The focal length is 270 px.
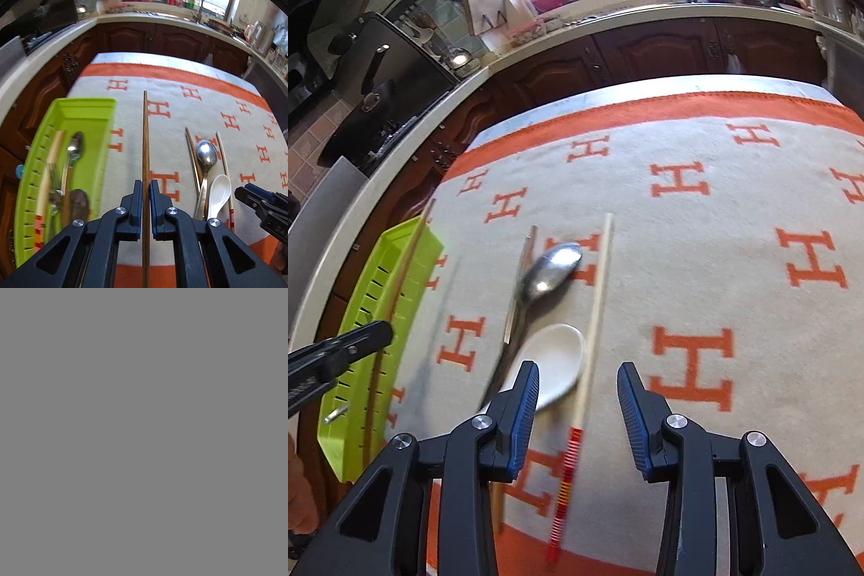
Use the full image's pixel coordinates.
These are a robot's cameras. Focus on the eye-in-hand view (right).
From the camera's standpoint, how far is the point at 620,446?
0.125 metres

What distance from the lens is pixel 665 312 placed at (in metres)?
0.153

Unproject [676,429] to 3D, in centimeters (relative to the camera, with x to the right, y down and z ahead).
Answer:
(3.1, 4.3, 7.2)

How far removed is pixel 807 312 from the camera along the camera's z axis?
0.375 ft

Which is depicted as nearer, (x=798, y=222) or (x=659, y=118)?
(x=798, y=222)

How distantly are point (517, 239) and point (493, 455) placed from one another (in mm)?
199

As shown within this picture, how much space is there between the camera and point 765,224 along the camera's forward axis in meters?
0.150

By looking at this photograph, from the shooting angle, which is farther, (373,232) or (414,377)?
(373,232)

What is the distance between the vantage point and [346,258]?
1.130ft

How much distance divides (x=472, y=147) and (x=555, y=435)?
500mm

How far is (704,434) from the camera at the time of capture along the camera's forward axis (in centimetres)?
6.9

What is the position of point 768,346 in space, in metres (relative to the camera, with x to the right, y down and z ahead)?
(0.105, 0.030, 0.118)

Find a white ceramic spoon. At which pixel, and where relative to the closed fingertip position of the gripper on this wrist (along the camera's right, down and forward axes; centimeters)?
(558,359), offset (-1.2, -0.1, 3.5)

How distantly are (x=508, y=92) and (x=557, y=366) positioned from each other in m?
0.962

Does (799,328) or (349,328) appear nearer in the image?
(799,328)

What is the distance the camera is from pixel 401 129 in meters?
0.571

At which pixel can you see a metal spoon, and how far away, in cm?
(554, 271), 18.8 cm

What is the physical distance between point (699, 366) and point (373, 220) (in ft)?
1.811

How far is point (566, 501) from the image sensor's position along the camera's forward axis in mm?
118
